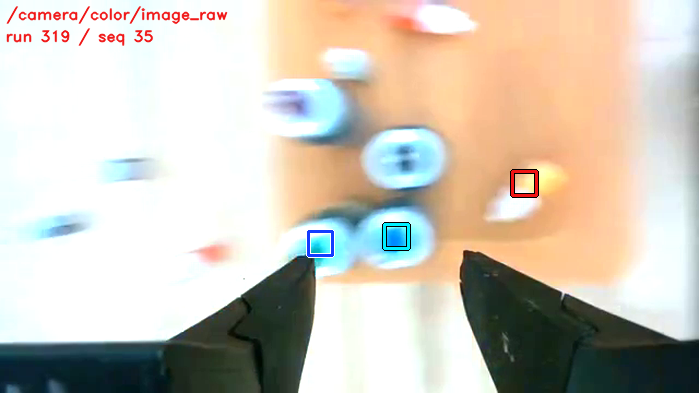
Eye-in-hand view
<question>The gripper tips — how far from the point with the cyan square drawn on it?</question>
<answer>Distance is 6.5 cm.</answer>
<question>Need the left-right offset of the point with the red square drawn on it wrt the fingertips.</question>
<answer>10.5 cm to the right, roughly.</answer>
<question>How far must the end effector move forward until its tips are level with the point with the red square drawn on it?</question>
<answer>Around 13.0 cm forward.</answer>
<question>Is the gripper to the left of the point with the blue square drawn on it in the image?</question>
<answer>nope</answer>
